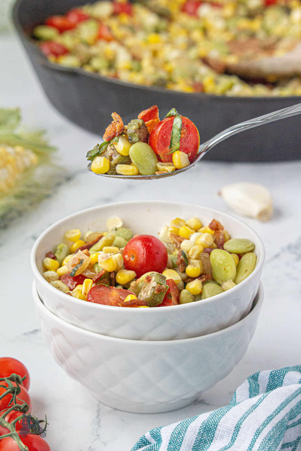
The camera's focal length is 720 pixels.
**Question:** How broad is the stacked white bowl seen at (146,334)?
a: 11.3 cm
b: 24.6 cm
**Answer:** a

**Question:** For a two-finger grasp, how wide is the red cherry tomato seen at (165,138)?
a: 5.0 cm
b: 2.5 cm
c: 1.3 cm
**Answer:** b

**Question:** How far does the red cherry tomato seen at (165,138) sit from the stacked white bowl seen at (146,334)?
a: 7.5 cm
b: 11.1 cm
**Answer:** b

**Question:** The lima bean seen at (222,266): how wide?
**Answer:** 1.3 cm

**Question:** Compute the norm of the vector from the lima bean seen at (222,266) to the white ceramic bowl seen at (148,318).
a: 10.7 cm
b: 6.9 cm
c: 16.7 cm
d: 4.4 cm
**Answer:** b

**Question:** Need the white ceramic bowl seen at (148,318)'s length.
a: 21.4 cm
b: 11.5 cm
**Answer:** b

